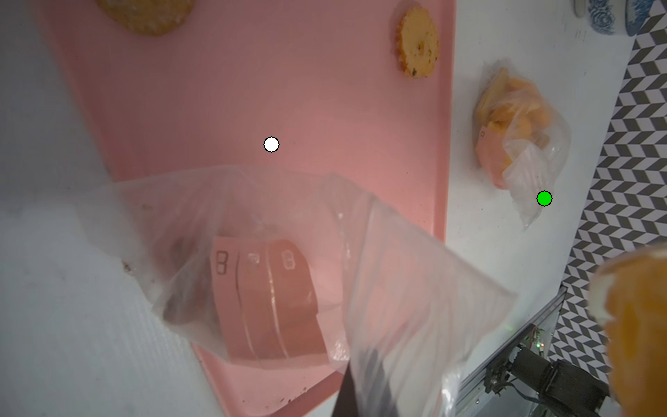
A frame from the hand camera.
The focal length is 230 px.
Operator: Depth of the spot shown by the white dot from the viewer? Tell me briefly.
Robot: About 0.143m from the camera.
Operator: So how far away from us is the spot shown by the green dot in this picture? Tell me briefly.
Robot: It's 0.232m away.
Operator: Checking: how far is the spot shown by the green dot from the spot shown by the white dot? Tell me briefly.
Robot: About 0.257m apart.
